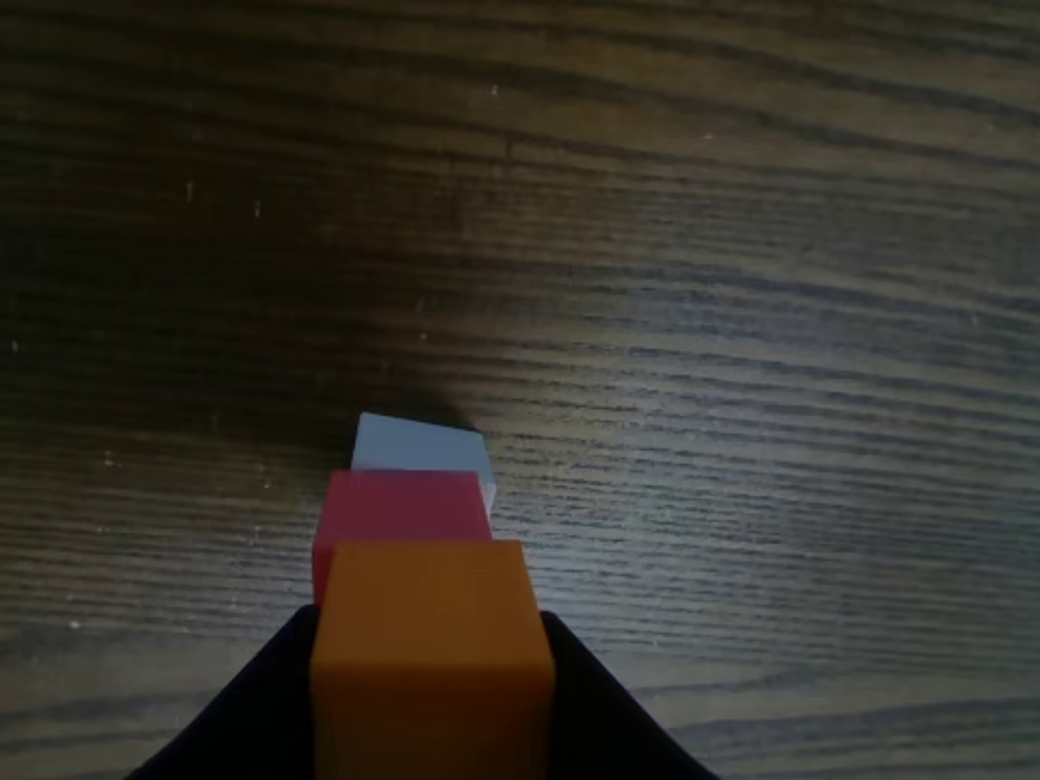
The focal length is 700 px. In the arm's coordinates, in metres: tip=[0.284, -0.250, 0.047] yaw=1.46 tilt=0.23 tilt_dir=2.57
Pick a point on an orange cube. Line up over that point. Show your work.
Orange cube: at (432, 648)
Going straight down, the gripper lands at: (419, 651)
Offset right in the image ≈ 0.001 m
Offset up in the image ≈ 0.012 m
Image right, in the arm's axes = (cos(yaw), sin(yaw)) = (cos(1.46), sin(1.46)) = (0.111, 0.994)
Image up, in the arm's axes = (-sin(yaw), cos(yaw)) = (-0.994, 0.111)
Move = offset right × image right + offset up × image up = 0.001 × (0.111, 0.994) + 0.012 × (-0.994, 0.111) = (-0.012, 0.002) m
Target = tip + move = (0.284, -0.250) + (-0.012, 0.002) = (0.272, -0.248) m
Length of the move = √((-0.012)² + 0.002²) = 0.012 m
Lined up already (within 0.02 m)? 0.012 < 0.02, so yes
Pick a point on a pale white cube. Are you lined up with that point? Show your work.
Pale white cube: at (423, 447)
Going straight down, the gripper lands at: (419, 651)
Offset right in the image ≈ 0.003 m
Offset up in the image ≈ 0.012 m
Image right, in the arm's axes = (cos(yaw), sin(yaw)) = (cos(1.46), sin(1.46)) = (0.111, 0.994)
Image up, in the arm's axes = (-sin(yaw), cos(yaw)) = (-0.994, 0.111)
Move = offset right × image right + offset up × image up = 0.003 × (0.111, 0.994) + 0.012 × (-0.994, 0.111) = (-0.012, 0.004) m
Target = tip + move = (0.284, -0.250) + (-0.012, 0.004) = (0.272, -0.246) m
Length of the move = √((-0.012)² + 0.004²) = 0.013 m
Lined up (within 0.02 m)? 0.013 < 0.02, so yes
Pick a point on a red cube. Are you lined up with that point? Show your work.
Red cube: at (399, 516)
Going straight down, the gripper lands at: (419, 651)
Offset right in the image ≈ -0.002 m
Offset up in the image ≈ 0.012 m
Image right, in the arm's axes = (cos(yaw), sin(yaw)) = (cos(1.46), sin(1.46)) = (0.111, 0.994)
Image up, in the arm's axes = (-sin(yaw), cos(yaw)) = (-0.994, 0.111)
Move = offset right × image right + offset up × image up = -0.002 × (0.111, 0.994) + 0.012 × (-0.994, 0.111) = (-0.012, -0.001) m
Target = tip + move = (0.284, -0.250) + (-0.012, -0.001) = (0.272, -0.251) m
Length of the move = √((-0.012)² + (-0.001)²) = 0.012 m
Lined up (within 0.02 m)? 0.012 < 0.02, so yes
